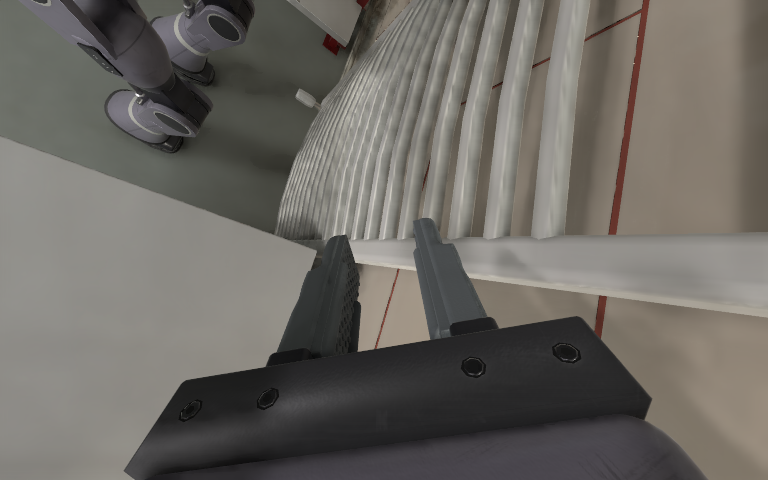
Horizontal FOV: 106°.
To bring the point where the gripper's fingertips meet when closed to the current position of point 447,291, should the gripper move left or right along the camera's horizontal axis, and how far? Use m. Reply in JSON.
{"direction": "right", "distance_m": 0.020}

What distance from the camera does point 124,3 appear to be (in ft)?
1.68

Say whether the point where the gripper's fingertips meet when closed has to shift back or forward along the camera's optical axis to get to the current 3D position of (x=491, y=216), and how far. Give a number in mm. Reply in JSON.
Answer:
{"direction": "forward", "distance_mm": 97}

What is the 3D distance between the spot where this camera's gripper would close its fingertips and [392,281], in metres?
0.36

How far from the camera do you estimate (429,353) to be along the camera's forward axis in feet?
0.20

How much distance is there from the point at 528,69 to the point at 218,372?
1.763 ft

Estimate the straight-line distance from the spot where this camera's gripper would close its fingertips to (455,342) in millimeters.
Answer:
93

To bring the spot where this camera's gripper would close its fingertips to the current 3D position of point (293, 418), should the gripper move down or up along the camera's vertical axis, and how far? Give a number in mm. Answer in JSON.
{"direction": "down", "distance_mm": 29}

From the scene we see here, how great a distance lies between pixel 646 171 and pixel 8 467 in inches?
28.33

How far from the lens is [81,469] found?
1.132 feet

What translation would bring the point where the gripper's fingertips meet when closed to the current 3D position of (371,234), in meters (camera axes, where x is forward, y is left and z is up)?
(0.277, 0.019, 0.013)

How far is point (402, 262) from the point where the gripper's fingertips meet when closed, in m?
0.19

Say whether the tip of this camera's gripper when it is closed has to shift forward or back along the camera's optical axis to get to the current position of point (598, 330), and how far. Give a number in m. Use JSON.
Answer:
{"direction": "forward", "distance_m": 0.096}

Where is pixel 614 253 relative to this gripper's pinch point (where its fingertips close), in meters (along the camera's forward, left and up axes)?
(0.017, -0.136, -0.003)

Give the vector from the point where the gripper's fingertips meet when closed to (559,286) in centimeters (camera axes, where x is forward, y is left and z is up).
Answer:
(4.8, -12.2, -2.7)

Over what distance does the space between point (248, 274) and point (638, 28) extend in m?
0.58

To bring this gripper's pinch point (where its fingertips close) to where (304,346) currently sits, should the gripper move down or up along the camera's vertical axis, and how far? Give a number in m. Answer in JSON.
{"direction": "down", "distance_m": 0.026}

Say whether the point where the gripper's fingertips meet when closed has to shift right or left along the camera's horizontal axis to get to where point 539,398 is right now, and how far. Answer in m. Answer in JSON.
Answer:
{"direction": "right", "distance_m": 0.026}

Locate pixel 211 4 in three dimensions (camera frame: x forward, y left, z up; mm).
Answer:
(756, 452, 618)

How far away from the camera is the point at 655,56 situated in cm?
29.0
